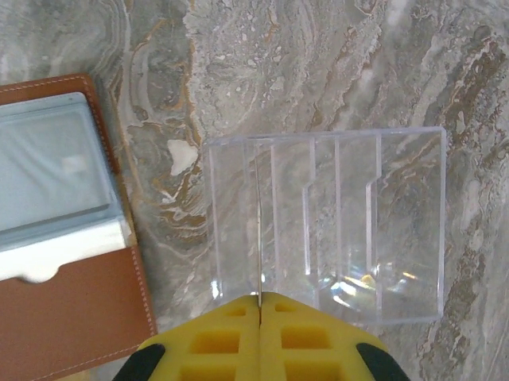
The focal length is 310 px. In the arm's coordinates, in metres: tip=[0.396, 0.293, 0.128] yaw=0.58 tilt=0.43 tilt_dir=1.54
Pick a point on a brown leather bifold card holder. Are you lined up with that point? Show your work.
Brown leather bifold card holder: pixel (76, 309)
Spot straight below the gripper: (214, 233)
Error right in the image ≈ -0.080 m
Error up in the image ≈ -0.036 m
Image right, in the arm's axes = (cos(yaw), sin(yaw)) = (cos(0.58), sin(0.58)) = (0.836, 0.548)
Image up, in the arm's axes = (-sin(yaw), cos(yaw)) = (-0.548, 0.836)
Move = error right * image right + error up * image up = -0.080 * (0.836, 0.548) + (-0.036) * (-0.548, 0.836) = (-0.047, -0.074) m
Goal = tip + move = (0.396, 0.293) + (-0.047, -0.074) = (0.349, 0.219) m
Length of the move = sqrt((-0.047)^2 + (-0.074)^2) = 0.088 m
Lined up (within 0.02 m)? 0.088 >= 0.02, so no
